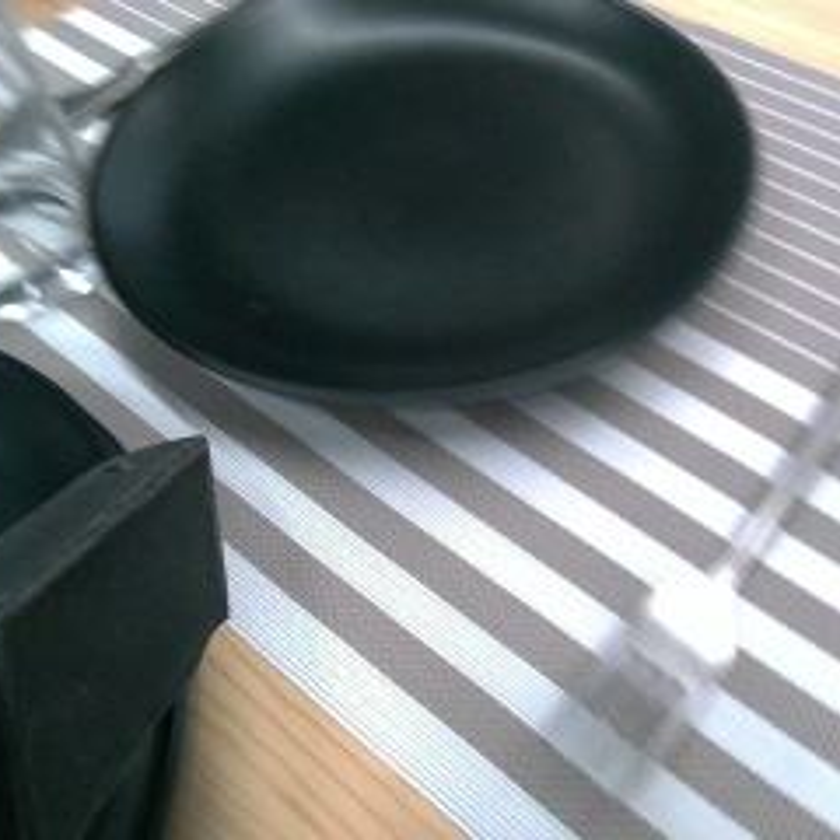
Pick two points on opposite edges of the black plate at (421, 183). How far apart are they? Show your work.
Actual span ≈ 19.9 cm
Edges: (92, 199), (747, 199)
Apparent span = 747 - 92 = 655 px
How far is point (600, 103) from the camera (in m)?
0.279
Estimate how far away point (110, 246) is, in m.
0.220
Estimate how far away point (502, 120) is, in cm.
27.8
